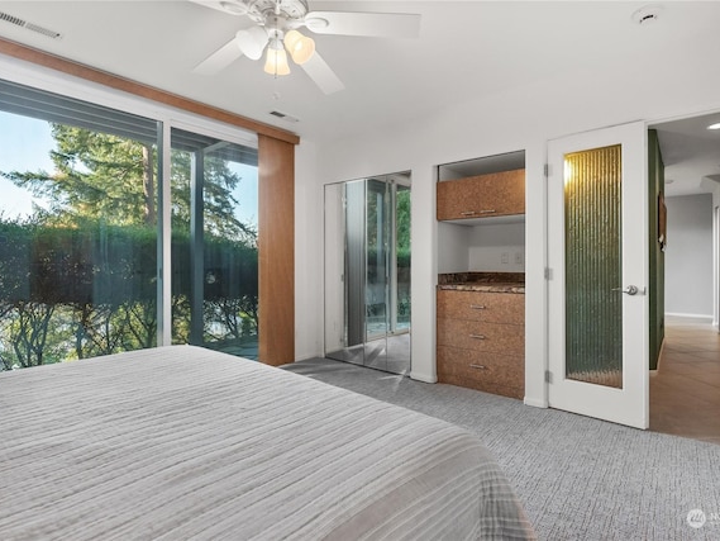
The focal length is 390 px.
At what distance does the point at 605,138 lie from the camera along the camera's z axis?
8.83ft

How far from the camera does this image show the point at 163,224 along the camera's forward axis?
3.45 metres

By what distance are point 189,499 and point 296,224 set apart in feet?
12.9

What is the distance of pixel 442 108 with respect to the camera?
356cm

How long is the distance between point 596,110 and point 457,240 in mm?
1699

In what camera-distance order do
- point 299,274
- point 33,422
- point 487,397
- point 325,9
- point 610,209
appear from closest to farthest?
point 33,422
point 325,9
point 610,209
point 487,397
point 299,274

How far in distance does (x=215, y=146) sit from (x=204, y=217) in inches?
28.9

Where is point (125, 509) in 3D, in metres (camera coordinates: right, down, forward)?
(-0.42, 0.43, 0.72)

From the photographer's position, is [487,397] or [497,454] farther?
[487,397]

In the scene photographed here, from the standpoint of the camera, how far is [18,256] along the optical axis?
2.79 metres

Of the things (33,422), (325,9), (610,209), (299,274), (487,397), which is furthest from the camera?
(299,274)

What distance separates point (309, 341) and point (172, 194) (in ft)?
7.18

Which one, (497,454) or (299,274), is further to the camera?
(299,274)

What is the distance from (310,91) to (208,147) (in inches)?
49.0

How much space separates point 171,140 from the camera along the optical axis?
358cm

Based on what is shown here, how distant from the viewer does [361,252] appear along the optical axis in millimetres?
4401

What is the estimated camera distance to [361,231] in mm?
4382

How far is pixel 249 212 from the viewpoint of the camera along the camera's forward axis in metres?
4.13

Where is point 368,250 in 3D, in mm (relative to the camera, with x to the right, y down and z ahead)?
(106, -226, 4335)

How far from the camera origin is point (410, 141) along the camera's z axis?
384 centimetres

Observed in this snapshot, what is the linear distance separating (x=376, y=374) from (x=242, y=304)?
5.13 ft

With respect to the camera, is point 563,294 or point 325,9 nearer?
point 325,9

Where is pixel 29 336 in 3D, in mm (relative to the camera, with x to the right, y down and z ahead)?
(-2337, 467, 2858)
